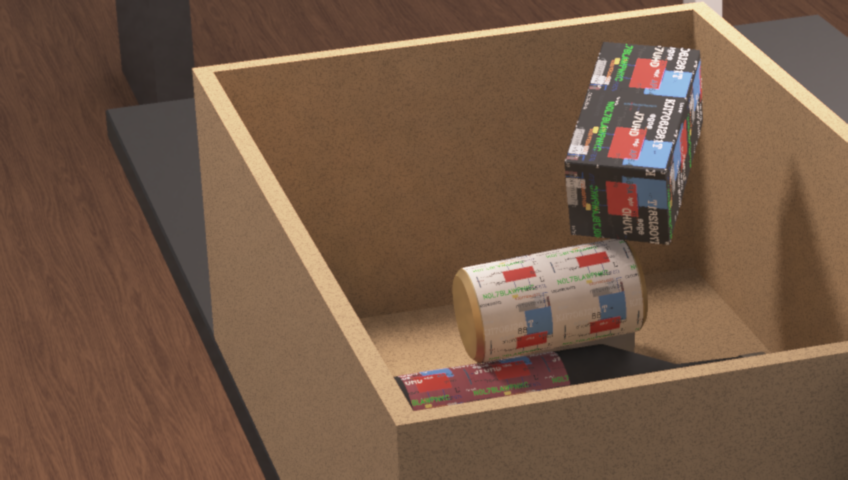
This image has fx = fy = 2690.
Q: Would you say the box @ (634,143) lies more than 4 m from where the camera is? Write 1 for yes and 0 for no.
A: 0
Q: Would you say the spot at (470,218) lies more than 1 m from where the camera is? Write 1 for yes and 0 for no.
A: 1
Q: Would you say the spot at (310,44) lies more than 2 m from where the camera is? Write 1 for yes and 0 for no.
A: 1
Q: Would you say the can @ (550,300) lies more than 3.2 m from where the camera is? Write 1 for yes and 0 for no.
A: 0
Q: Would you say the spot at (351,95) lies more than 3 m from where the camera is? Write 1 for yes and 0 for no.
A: 0
